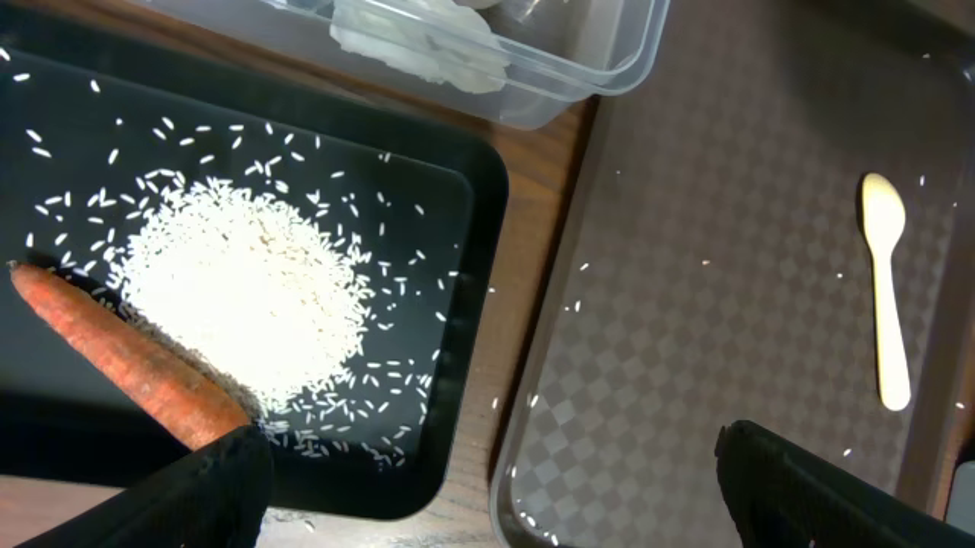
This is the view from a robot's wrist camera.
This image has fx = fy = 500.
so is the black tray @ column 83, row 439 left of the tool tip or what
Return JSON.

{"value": true}

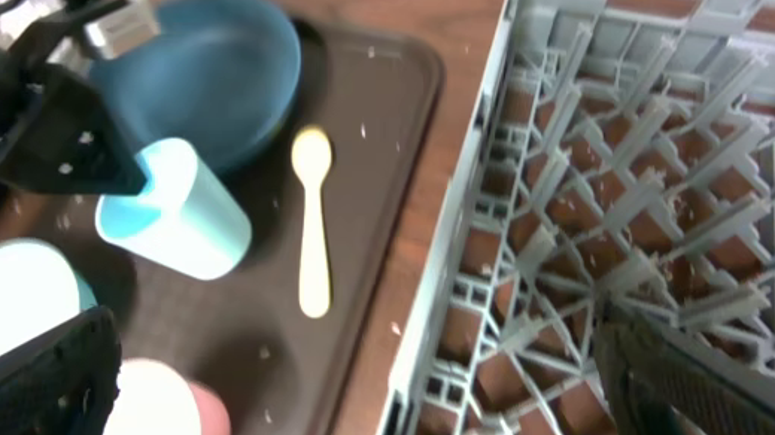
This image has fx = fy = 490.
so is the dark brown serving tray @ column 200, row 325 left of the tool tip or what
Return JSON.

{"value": true}

